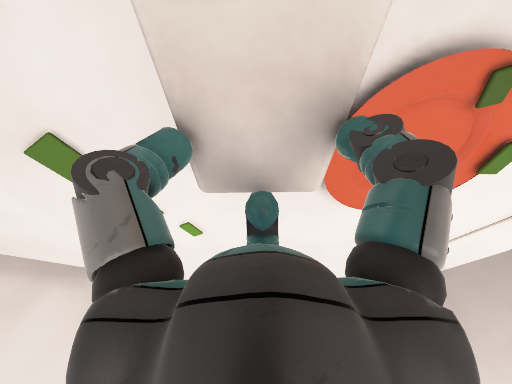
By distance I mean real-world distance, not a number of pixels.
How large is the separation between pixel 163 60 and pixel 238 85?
33 mm

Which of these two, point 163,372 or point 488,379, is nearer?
point 163,372

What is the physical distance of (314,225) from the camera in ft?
1.746

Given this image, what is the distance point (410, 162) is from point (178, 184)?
1.376 ft

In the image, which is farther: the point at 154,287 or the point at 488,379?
the point at 488,379

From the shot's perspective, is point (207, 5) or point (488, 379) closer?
point (207, 5)

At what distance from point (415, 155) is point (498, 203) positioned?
669 mm

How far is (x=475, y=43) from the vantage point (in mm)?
236

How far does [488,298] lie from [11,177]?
81.95 inches

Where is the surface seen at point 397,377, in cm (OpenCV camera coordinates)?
(2.7, 3.5, 3.5)

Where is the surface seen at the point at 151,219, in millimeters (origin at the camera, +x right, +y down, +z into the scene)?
(-35, 9, 63)

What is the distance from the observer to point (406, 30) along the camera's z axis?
8.94 inches

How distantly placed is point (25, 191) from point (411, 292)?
697 mm

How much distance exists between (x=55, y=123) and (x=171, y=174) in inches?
15.22

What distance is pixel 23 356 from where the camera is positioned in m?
0.627

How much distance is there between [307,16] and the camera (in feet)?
0.230

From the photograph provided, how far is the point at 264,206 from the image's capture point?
0.381ft

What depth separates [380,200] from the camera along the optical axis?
6.3 cm

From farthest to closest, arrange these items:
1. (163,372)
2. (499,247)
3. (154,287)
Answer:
(499,247) > (154,287) > (163,372)

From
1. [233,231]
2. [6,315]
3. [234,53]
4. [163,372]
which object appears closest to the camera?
[163,372]

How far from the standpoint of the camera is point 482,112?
28.6cm

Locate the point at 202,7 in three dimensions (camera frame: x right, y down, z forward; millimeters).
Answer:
(-19, -67, 68)

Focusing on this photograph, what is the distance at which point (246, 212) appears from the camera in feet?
0.402
